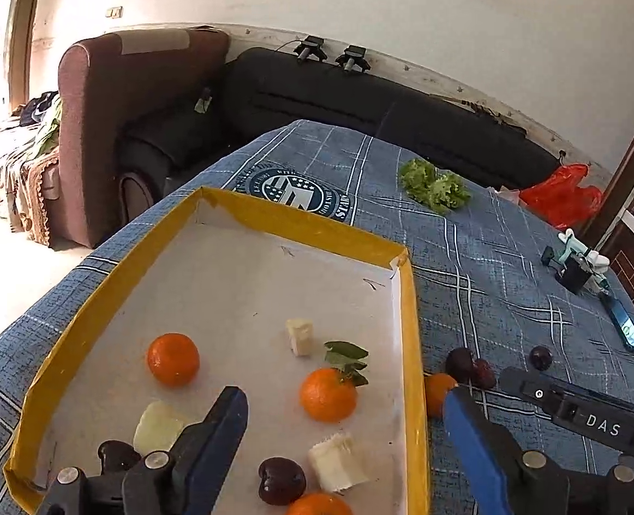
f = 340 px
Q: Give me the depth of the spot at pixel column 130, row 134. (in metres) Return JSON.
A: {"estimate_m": 1.126}
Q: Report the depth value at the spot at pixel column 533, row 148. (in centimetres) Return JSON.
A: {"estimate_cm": 136.8}
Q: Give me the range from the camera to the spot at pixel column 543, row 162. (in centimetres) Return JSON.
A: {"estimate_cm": 135.7}
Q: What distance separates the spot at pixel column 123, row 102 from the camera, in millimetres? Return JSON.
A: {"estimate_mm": 1049}
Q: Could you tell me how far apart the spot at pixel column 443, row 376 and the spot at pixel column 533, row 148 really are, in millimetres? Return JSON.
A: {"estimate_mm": 1636}
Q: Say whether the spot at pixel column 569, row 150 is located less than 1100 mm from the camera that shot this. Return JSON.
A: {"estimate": false}
